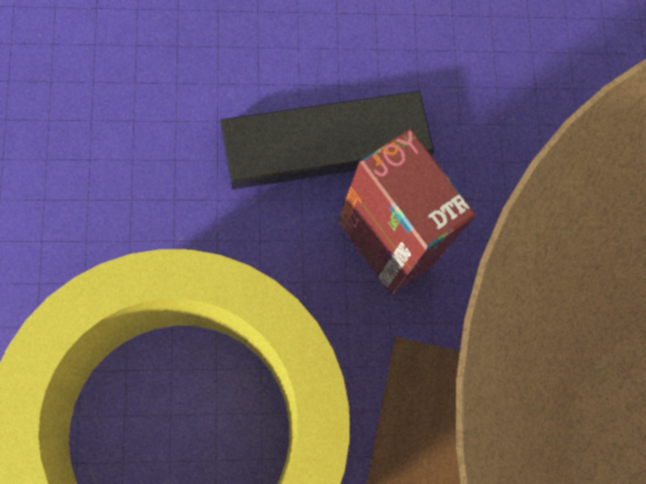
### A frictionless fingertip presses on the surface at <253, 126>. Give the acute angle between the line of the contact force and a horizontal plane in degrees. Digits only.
90

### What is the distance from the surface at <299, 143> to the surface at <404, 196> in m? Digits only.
0.07

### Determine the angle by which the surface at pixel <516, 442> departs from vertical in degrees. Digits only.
32

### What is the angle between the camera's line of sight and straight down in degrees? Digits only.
16

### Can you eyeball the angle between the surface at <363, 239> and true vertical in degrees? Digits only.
0

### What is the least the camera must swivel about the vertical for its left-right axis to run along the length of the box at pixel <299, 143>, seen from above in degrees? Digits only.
11

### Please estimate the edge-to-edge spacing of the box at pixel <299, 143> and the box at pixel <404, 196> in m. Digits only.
0.01

